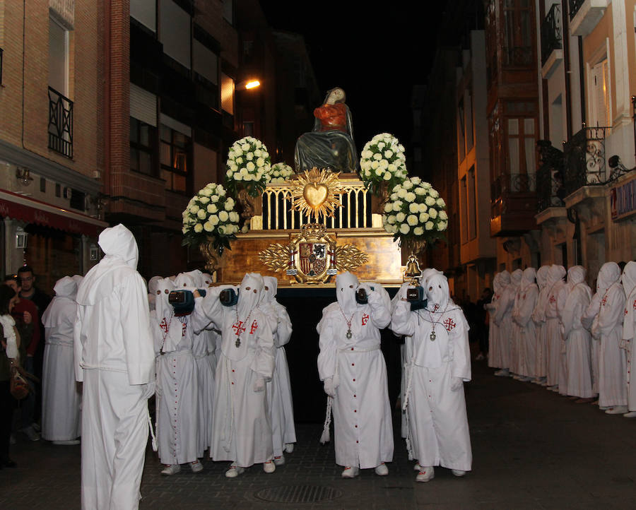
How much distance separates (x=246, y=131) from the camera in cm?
3703

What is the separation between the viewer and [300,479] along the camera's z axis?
826 centimetres

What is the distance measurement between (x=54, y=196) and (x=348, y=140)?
23.3ft

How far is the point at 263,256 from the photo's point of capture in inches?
476

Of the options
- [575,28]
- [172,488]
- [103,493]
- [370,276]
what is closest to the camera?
[103,493]

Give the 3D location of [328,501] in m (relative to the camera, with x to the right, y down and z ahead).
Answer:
(0.10, 2.42, 7.31)

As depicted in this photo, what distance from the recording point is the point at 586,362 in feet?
44.1

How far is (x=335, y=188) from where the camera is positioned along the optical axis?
1238 centimetres

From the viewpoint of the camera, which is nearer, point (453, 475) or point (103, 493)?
point (103, 493)

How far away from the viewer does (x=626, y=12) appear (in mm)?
15633

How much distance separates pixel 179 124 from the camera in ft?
83.5

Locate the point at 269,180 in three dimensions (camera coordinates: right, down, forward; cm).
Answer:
(-82, -126, 1266)

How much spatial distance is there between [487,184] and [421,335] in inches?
908

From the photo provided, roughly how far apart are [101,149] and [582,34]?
1253 cm

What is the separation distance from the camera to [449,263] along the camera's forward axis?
138 ft

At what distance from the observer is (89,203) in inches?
729

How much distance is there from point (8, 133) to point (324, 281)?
7.17m

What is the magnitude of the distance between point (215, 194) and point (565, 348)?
278 inches

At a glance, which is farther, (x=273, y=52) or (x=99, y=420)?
(x=273, y=52)

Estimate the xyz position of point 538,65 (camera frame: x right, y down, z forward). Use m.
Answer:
(6.92, -5.97, 23.48)

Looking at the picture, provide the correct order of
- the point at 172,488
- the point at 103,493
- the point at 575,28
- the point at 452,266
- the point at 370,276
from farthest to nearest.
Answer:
the point at 452,266 > the point at 575,28 > the point at 370,276 > the point at 172,488 > the point at 103,493

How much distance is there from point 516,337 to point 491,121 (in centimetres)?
1118
